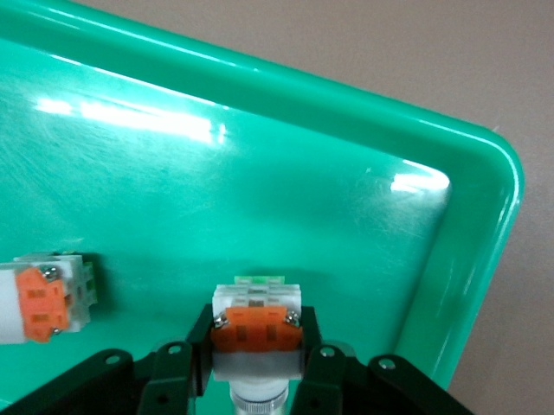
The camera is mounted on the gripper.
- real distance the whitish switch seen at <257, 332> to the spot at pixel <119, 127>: 5 inches
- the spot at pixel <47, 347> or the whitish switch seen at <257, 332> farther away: The spot at pixel <47, 347>
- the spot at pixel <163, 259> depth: 7 inches
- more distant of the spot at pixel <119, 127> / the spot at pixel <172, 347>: The spot at pixel <119, 127>
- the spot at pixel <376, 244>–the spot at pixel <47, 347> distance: 8 inches
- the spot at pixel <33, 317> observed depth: 6 inches
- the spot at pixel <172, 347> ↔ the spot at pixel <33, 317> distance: 3 inches
